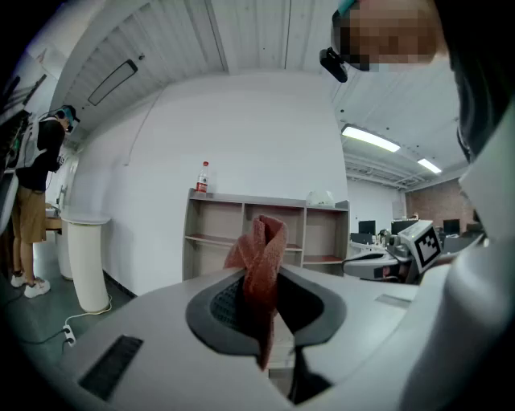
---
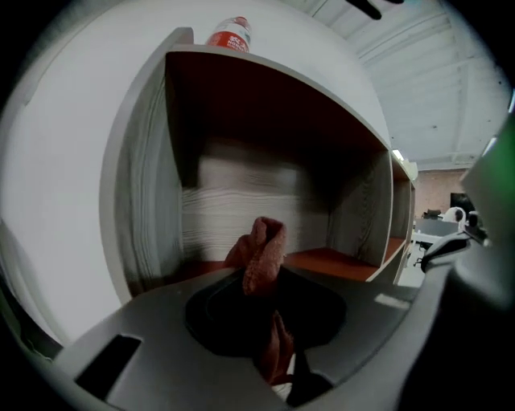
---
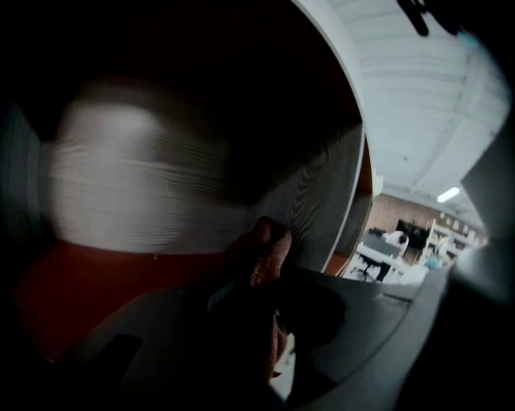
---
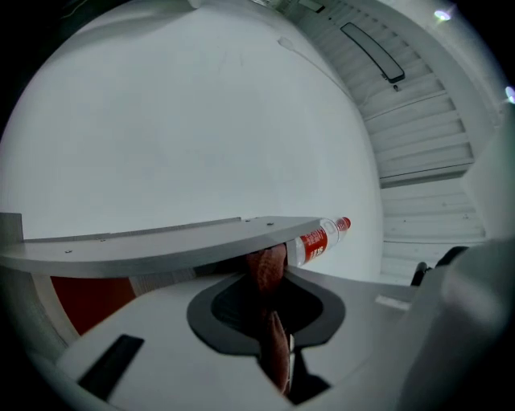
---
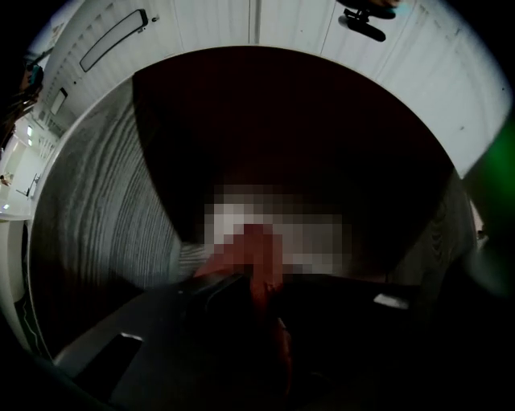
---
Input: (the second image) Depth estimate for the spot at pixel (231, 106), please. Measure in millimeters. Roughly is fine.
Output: 104
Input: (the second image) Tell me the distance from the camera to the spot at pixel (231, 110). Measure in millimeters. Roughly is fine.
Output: 109
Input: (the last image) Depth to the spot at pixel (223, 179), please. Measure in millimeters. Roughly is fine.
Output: 145
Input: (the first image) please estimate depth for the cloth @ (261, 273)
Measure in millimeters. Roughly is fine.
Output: 84
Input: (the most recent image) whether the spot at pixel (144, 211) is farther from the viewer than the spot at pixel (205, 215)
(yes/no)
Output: No
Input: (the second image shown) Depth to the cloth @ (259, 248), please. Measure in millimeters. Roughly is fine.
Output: 95
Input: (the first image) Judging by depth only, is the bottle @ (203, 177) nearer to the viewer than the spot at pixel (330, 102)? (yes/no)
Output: Yes
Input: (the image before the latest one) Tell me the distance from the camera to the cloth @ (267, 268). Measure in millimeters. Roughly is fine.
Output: 86
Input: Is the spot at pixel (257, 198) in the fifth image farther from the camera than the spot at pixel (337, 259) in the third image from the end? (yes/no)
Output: No
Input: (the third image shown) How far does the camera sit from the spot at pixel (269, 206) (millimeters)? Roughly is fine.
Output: 161
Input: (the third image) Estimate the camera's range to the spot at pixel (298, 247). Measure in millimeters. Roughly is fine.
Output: 122
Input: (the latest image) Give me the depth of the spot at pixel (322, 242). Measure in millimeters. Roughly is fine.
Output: 132
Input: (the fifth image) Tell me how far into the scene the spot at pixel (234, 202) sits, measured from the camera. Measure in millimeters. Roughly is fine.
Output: 141
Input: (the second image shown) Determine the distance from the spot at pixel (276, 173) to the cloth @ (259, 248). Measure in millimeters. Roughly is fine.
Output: 151
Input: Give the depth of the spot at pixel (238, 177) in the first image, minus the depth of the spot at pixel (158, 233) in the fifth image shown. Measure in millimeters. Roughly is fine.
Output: 657
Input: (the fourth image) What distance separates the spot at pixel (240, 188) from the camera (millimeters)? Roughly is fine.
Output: 223
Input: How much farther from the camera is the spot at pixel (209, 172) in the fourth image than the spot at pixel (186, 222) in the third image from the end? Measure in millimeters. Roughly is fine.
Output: 59
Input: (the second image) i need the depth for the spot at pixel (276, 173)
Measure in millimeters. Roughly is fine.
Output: 209
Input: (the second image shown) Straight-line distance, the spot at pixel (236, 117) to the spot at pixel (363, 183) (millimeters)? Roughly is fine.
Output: 244
